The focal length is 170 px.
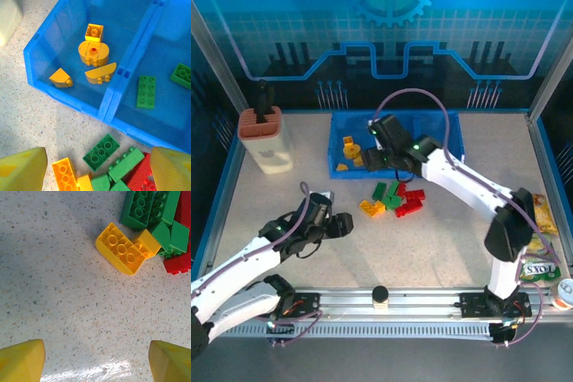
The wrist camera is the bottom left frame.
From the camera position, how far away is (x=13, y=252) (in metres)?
0.178

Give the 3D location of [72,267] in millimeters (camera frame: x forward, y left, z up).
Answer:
(202, 27, 24)

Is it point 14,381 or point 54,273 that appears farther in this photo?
point 54,273

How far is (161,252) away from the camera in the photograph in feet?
0.750

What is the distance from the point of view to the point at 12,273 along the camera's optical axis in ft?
0.577

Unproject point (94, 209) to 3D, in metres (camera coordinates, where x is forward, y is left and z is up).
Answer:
(0.221, 0.002, 0.102)

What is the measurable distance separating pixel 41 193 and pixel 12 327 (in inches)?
6.13

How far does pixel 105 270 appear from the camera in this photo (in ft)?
0.717

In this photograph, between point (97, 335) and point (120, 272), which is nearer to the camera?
point (97, 335)

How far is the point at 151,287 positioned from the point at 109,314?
0.078m

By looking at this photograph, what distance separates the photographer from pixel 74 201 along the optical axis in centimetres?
21.2

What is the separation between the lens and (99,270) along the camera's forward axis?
0.704 feet

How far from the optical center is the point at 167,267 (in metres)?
0.254

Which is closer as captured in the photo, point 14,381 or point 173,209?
point 14,381

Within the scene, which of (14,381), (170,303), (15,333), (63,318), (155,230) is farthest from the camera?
(170,303)

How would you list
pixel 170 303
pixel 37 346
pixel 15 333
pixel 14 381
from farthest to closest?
pixel 170 303 → pixel 15 333 → pixel 37 346 → pixel 14 381

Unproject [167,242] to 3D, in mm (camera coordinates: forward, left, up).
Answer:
(222, -96, 59)

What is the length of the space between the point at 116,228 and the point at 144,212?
0.195ft

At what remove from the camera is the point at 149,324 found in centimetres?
23.6

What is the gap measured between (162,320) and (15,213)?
0.237 m

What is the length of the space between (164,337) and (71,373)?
0.466ft

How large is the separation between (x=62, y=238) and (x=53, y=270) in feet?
0.130

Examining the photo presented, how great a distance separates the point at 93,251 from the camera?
214mm
